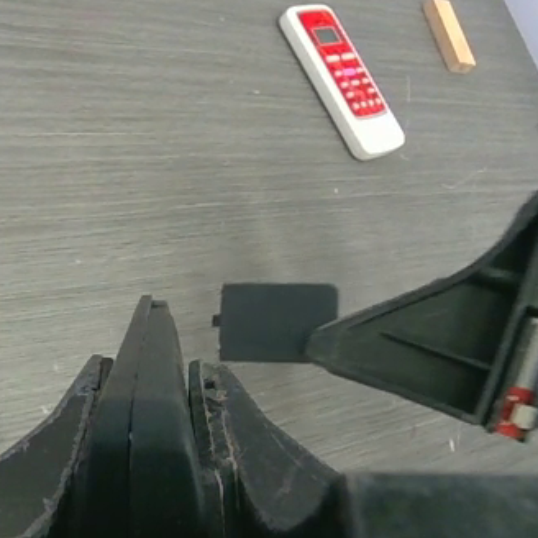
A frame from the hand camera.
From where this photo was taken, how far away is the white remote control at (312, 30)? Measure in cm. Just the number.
55.0
